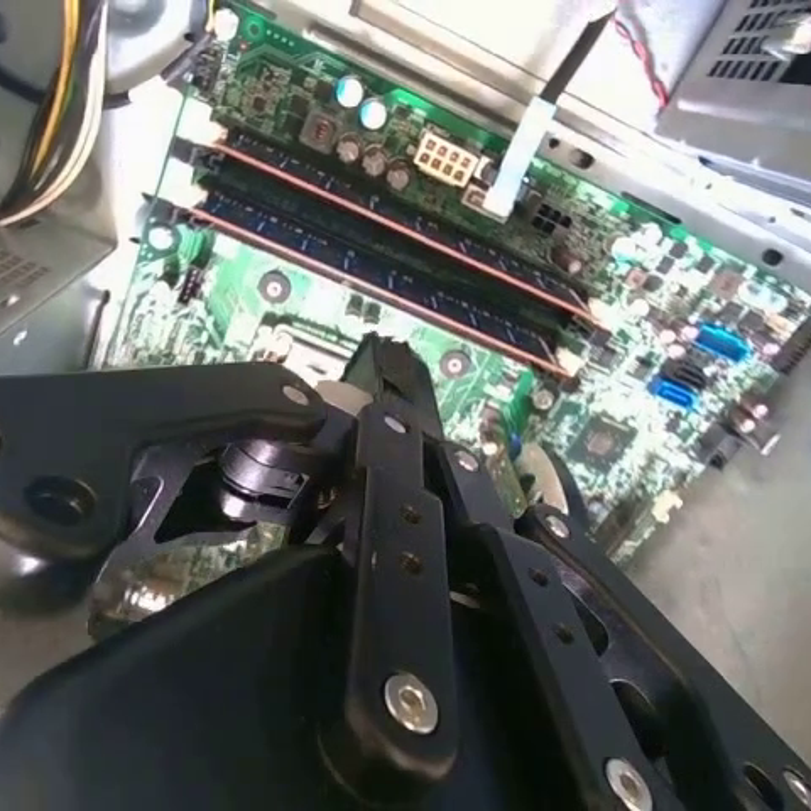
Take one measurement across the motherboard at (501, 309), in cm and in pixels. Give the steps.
Real span ≈ 23.8 cm
Edge pixels: (162, 179), (769, 412)
Span in pixels = sqrt((769 - 162)^2 + (412 - 179)^2) = 650 px
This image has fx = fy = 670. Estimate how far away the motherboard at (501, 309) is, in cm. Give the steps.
Distance from the camera = focal length * real span / span in pixels = 670 * 23.8 / 650 = 24.5 cm
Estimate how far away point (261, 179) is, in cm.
22.0
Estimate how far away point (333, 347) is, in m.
0.254
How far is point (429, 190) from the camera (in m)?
0.227
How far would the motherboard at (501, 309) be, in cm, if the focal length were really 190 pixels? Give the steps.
Distance from the camera = focal length * real span / span in pixels = 190 * 23.8 / 650 = 7.0 cm
